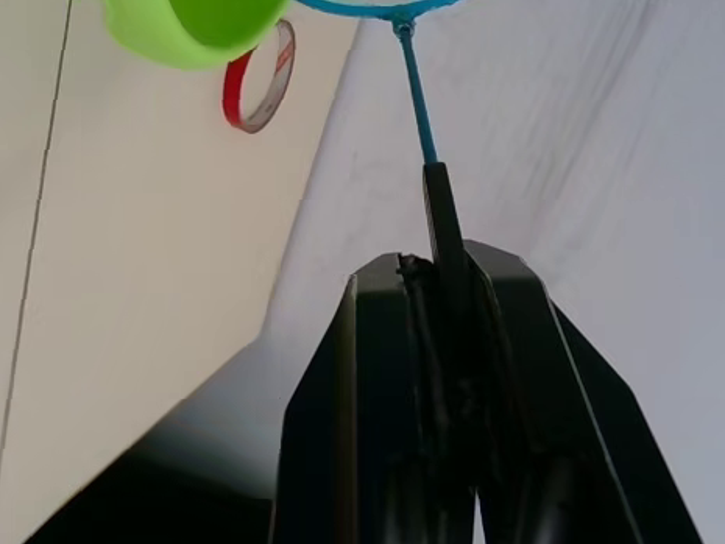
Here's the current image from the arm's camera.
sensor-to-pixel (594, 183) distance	63.3 cm
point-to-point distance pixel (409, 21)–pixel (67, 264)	24.8 cm
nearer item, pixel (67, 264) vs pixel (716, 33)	Pixel (67, 264)
